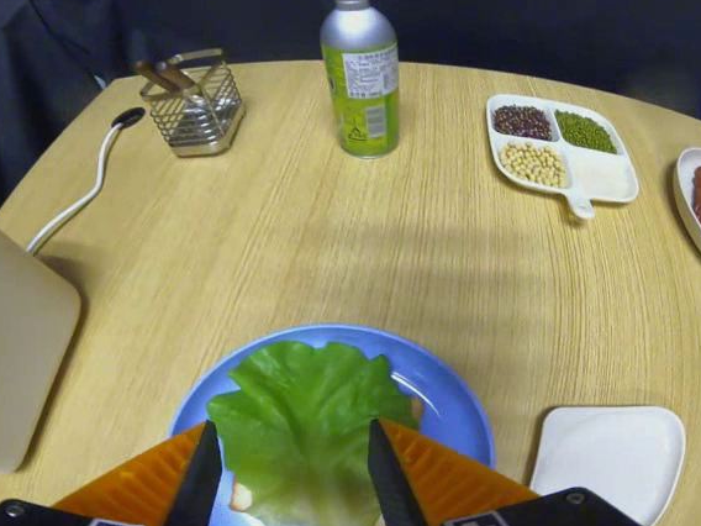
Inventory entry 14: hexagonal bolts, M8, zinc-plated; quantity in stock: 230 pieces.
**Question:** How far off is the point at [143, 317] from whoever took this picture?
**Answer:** 312 millimetres.

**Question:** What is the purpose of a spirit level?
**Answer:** A spirit level is used to check whether a surface is horizontal or vertical.

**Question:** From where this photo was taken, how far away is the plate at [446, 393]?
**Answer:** 238 millimetres.

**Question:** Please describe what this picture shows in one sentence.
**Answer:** The picture shows a wooden table viewed from above a gripper with two orange-and-black fingers, with a leafy green item on a round plate in front and a bottle, a small wire basket, a divided dish of beans and a white square dish around it.

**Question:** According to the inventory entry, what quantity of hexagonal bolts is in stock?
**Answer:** 230 pieces

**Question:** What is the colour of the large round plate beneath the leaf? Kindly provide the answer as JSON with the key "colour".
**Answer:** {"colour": "blue"}

